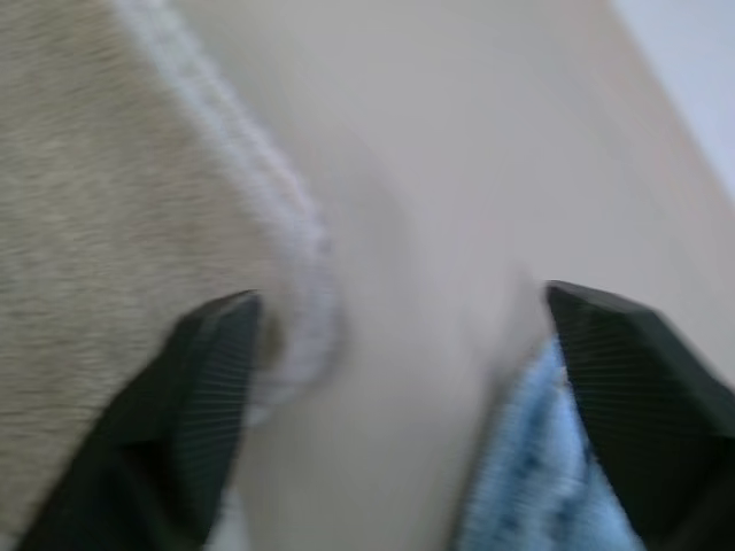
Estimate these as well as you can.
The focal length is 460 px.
(1) The point at [198, 419] and the point at [32, 180]: which one is nearer to the camera? Answer in a sentence.
Solution: Of the point at [198, 419] and the point at [32, 180], the camera is closer to the point at [198, 419].
(2) Depth reading at the point at [190, 294]? In millimeters, please. Answer in a sentence.
Solution: The point at [190, 294] is at a depth of 108mm.
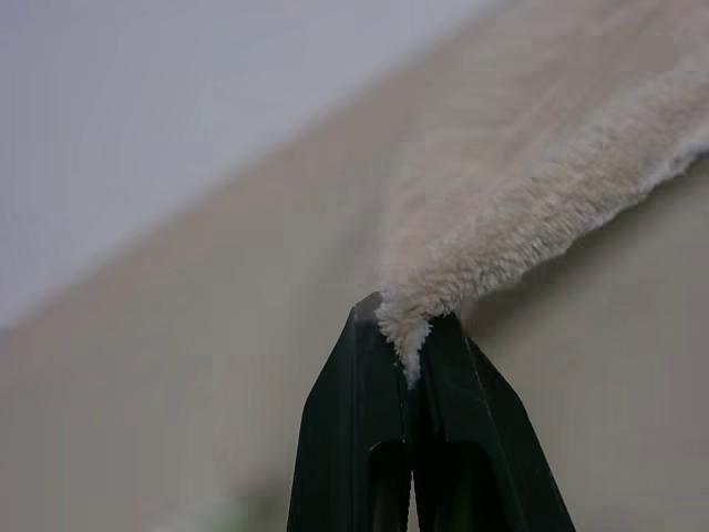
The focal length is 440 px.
(3) Depth reading at the point at [535, 461]? In millimeters, please. Answer in a sentence.
Solution: The point at [535, 461] is at a depth of 61mm.
